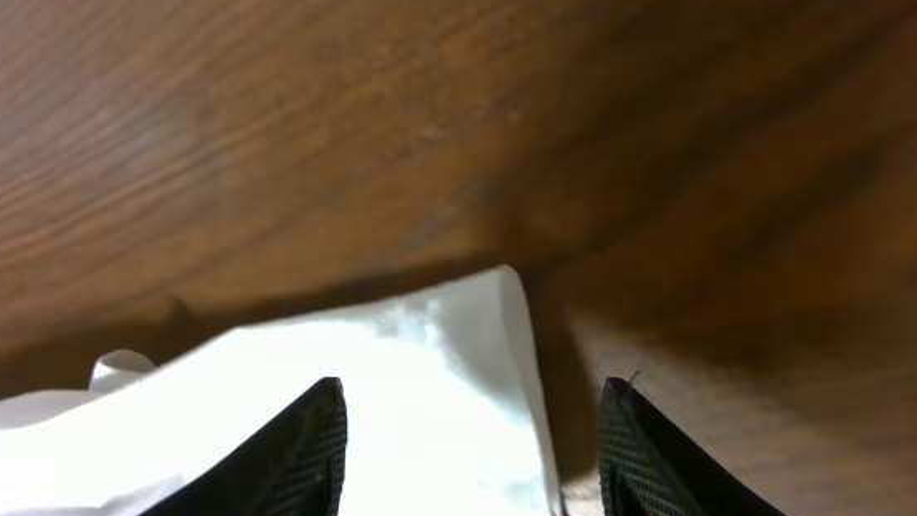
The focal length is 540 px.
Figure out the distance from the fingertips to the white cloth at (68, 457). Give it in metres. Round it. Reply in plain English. Measured from the fingertips, the white cloth at (68, 457) is 0.18 metres away.
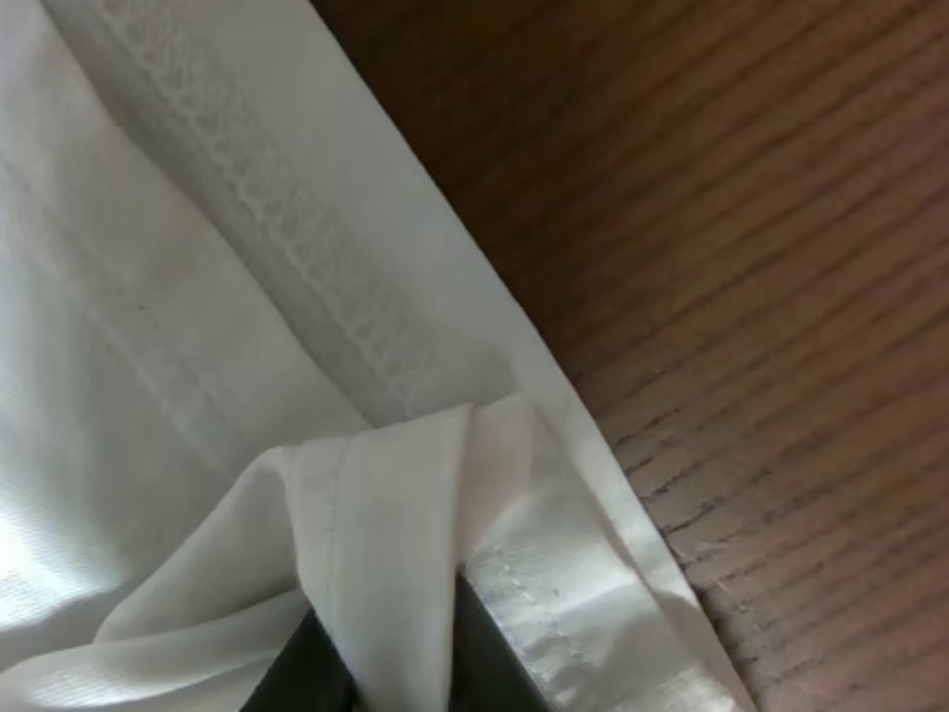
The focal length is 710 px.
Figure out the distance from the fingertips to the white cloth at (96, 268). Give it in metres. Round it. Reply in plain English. Measured from the fingertips, the white cloth at (96, 268) is 0.06 metres away.
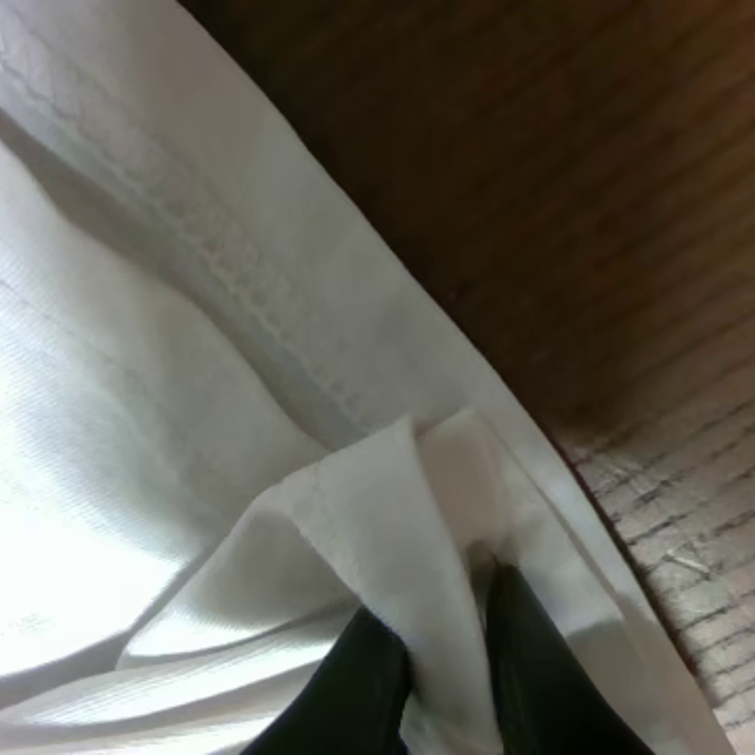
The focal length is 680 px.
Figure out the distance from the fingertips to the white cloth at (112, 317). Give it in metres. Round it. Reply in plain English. Measured from the fingertips, the white cloth at (112, 317) is 0.06 metres away.
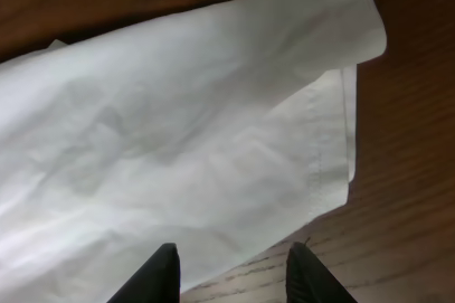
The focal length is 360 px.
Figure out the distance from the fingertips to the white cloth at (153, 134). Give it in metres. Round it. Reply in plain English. Measured from the fingertips, the white cloth at (153, 134) is 0.13 metres away.
